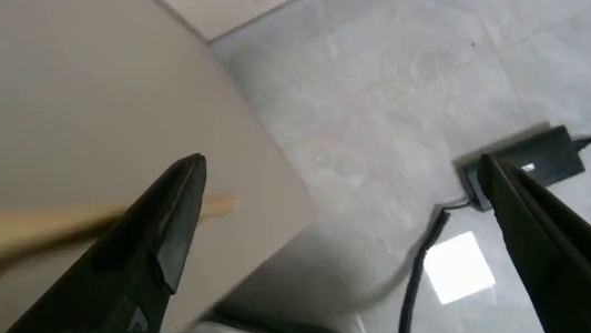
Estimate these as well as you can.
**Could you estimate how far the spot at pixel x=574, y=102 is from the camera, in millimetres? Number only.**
667

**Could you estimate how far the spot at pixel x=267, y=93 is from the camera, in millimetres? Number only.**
780

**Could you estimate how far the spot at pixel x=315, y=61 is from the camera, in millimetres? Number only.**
763

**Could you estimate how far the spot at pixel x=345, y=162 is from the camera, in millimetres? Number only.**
741

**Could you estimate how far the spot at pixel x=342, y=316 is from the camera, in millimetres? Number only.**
740

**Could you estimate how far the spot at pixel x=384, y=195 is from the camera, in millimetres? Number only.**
724

